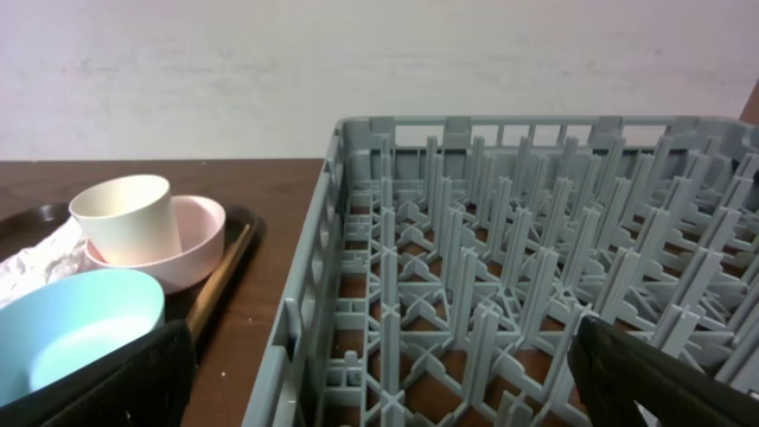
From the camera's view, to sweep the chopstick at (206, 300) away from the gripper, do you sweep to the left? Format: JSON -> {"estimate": "yes"}
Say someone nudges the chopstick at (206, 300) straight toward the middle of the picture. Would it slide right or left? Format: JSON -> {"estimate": "right"}
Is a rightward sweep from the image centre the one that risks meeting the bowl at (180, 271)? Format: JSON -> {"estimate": "no"}
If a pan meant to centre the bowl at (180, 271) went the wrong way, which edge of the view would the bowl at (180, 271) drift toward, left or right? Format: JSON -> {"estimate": "left"}
